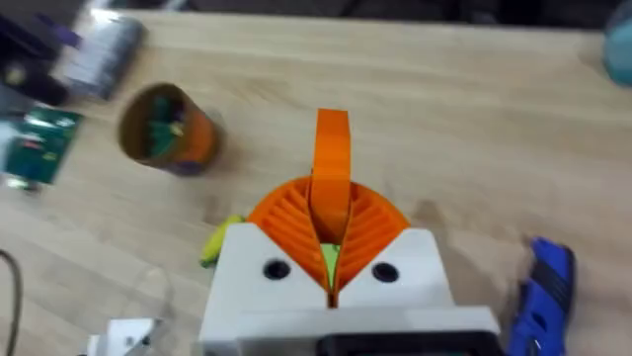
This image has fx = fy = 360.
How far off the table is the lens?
52 cm
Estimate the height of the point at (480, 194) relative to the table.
0 cm
